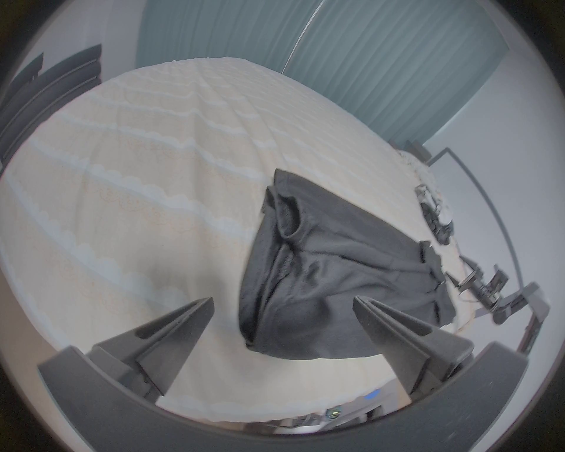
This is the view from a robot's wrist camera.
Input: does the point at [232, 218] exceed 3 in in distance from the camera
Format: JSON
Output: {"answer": true}
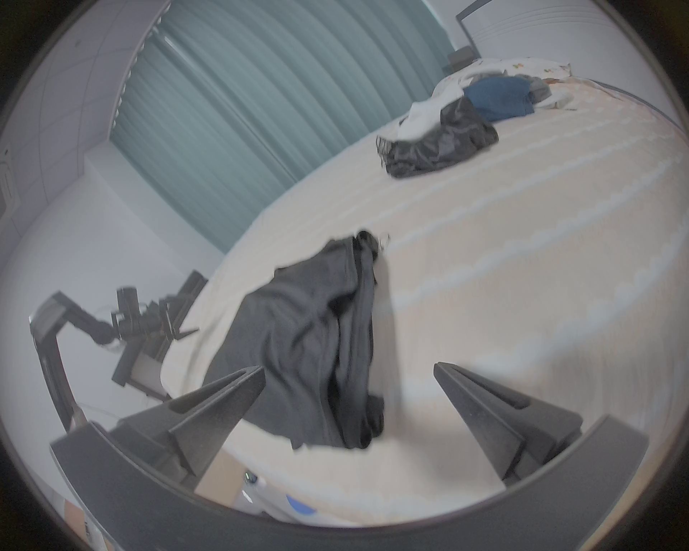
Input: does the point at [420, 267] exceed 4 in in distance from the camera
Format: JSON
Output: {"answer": true}
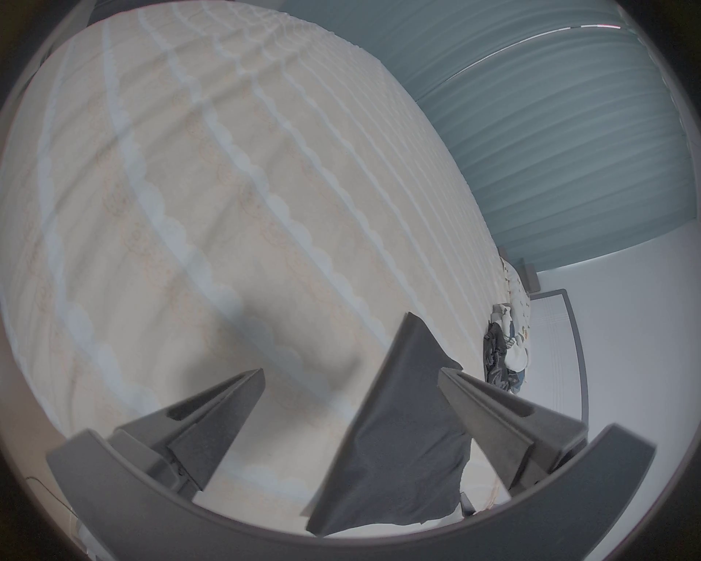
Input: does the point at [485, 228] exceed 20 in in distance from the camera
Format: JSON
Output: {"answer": true}
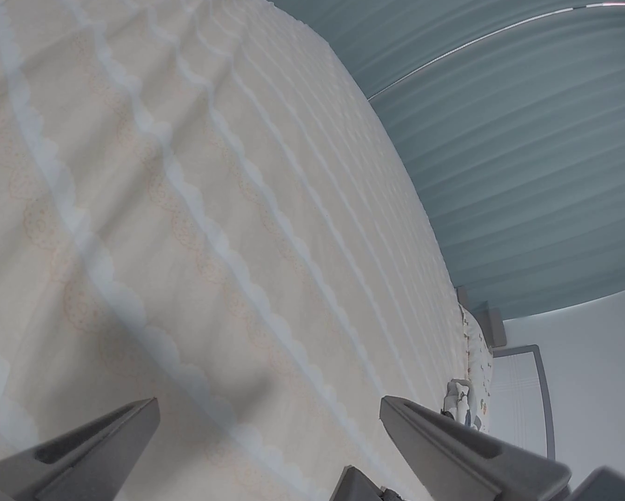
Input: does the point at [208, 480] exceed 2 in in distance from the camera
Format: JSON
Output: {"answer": true}
